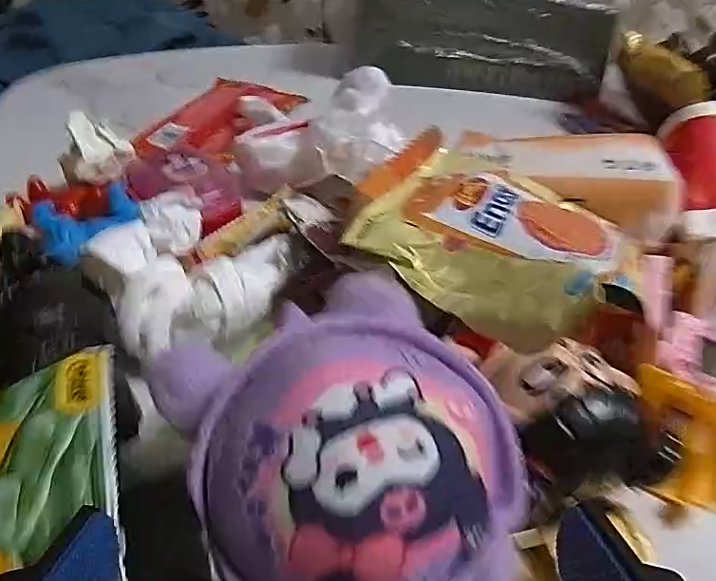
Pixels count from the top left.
* **z offset the orange snack bag at (510, 245) from the purple plush toy at (358, 492):** 3.4in
* **pixel (500, 538)/pixel (182, 373) closer to camera:** pixel (500, 538)
* **range the purple plush toy at (358, 492) to the orange snack bag at (510, 245):** 4.3in
* **closer to camera (pixel (390, 518) vs pixel (316, 29)):** pixel (390, 518)
* **pixel (552, 290) depth estimate:** 6.8in
